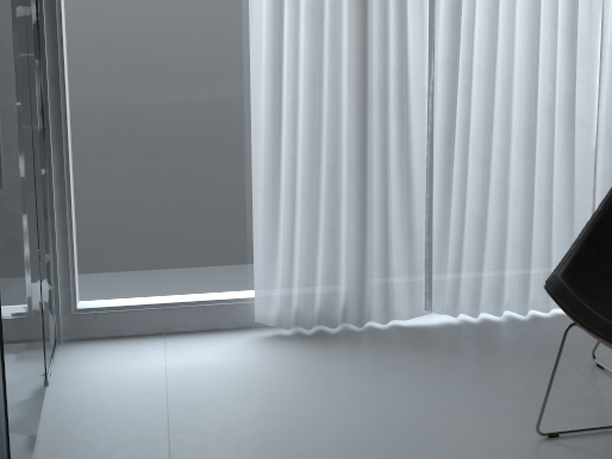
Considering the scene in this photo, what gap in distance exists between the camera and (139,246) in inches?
144

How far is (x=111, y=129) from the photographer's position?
354 cm

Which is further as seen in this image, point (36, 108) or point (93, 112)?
point (93, 112)

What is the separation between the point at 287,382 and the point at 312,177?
68 centimetres

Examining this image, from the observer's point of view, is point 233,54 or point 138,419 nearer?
point 138,419

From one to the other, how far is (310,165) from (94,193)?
2.41ft

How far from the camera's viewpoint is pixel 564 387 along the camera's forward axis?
326 centimetres

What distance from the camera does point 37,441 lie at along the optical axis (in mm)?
2988

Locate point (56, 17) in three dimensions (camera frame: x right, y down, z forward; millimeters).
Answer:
(-799, -681, 3351)

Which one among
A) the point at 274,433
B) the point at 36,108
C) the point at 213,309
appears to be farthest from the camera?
the point at 213,309

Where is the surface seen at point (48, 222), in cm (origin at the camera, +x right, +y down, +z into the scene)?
(-84, -2, 348)

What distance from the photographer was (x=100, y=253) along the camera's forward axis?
12.0 feet

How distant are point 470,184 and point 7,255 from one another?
176cm

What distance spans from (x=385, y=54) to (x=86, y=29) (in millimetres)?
987

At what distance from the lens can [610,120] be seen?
3.67 m

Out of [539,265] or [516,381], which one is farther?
[539,265]

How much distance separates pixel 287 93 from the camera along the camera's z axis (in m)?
3.49

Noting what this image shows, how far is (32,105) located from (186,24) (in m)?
0.63

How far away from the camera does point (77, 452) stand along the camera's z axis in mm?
2927

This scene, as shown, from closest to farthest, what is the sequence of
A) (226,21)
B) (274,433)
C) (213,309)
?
(274,433)
(226,21)
(213,309)

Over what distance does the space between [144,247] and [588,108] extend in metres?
1.62

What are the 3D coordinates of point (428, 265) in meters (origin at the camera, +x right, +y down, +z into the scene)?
(0.43, 0.13, 3.71)

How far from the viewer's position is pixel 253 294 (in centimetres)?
376
